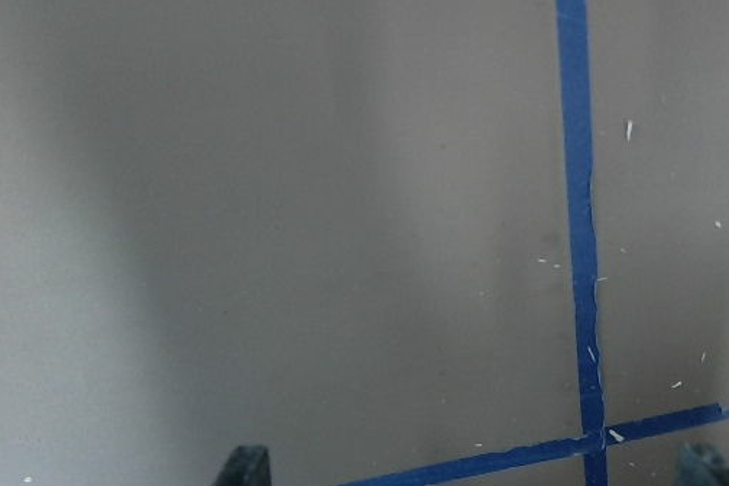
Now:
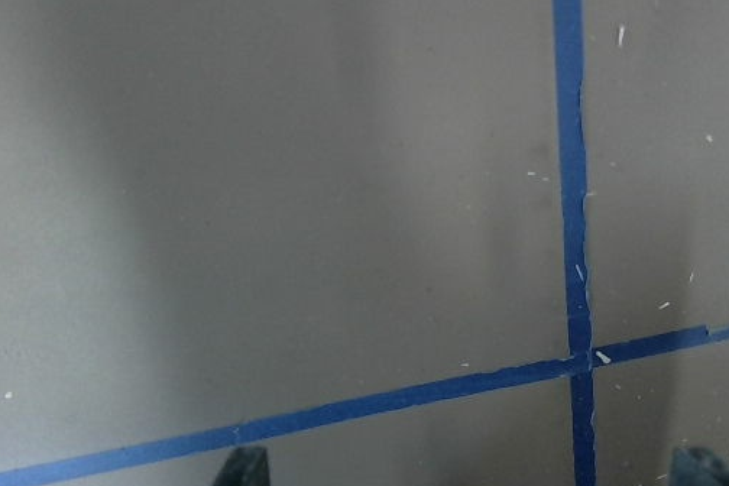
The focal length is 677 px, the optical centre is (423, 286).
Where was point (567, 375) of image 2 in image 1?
[580, 453]
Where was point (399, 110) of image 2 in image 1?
[413, 204]
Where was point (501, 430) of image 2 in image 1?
out of view
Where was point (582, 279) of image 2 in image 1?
[594, 361]
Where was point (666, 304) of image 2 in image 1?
[678, 383]
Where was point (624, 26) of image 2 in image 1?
[632, 121]
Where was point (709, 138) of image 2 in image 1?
[718, 224]
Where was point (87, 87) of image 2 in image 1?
[110, 188]
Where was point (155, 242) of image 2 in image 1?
[173, 331]
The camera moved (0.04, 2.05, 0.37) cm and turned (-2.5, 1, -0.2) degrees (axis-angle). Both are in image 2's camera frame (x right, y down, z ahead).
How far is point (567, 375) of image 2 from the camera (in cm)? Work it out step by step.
In image 1: (580, 453)
Lens distortion: small
With the camera's turn undone = (580, 453) rotated by (2.5, -1, 0.2) degrees = (566, 422)
Disparity in y = 422 − 375 = 47 px
Pixels from centre = 422 − 286 = 136 px
Depth = (focal length × move down − pixels from centre × move ahead) ÷ disparity = (677 × 2.05 − 136 × 0.37) ÷ 47 = (1387.85 − 50.32) ÷ 47 = 1337.53 ÷ 47 = 28.5 cm
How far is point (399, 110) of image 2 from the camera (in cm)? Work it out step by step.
In image 1: (413, 204)
Lens distortion: small
With the camera's turn undone = (413, 204) rotated by (2.5, -1, 0.2) degrees = (401, 174)
Disparity in y = 174 − 110 = 64 px
Pixels from centre = 174 − 286 = -112 px
Depth = (focal length × move down − pixels from centre × move ahead) ÷ disparity = (677 × 2.05 − (-112) × 0.37) ÷ 64 = (1387.85 − (-41.44)) ÷ 64 = 1429.29 ÷ 64 = 22.3 cm
